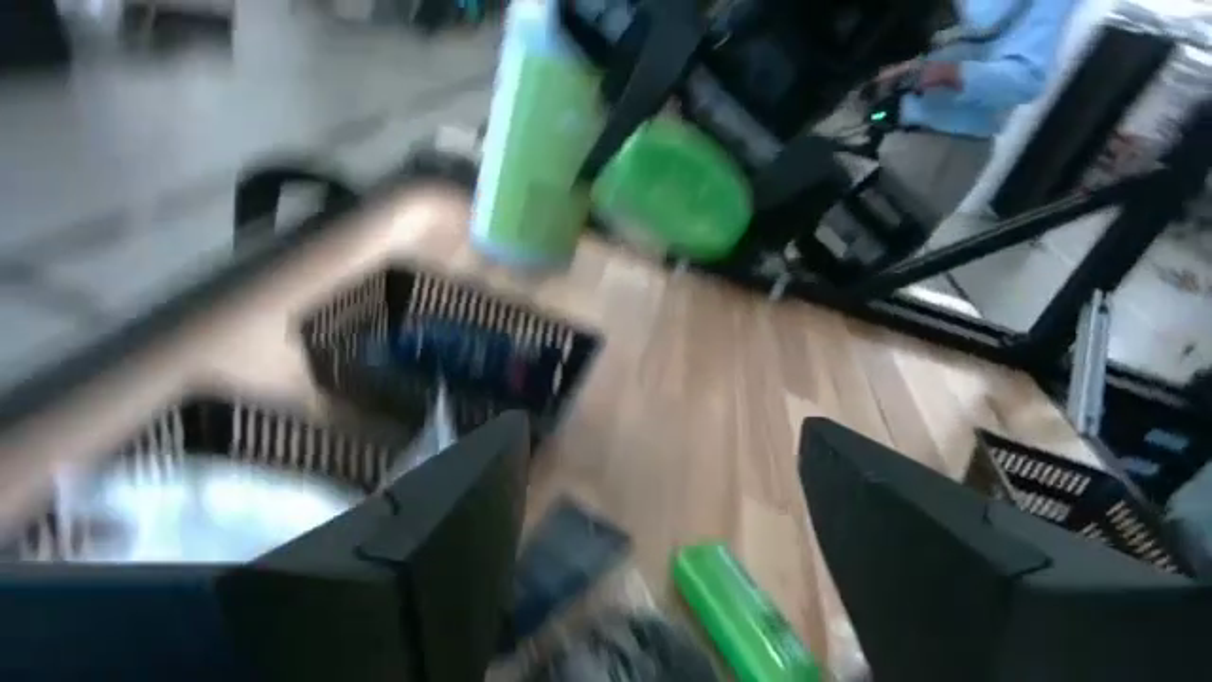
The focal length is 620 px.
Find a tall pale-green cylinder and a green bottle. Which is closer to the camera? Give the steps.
Tall pale-green cylinder: at (544, 120), depth ≈ 49.9 cm
Green bottle: at (726, 618), depth ≈ 28.1 cm
Comparison: 28.1 < 49.9
Answer: green bottle
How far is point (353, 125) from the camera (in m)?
3.337
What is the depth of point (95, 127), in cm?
251.2
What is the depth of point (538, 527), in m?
0.317
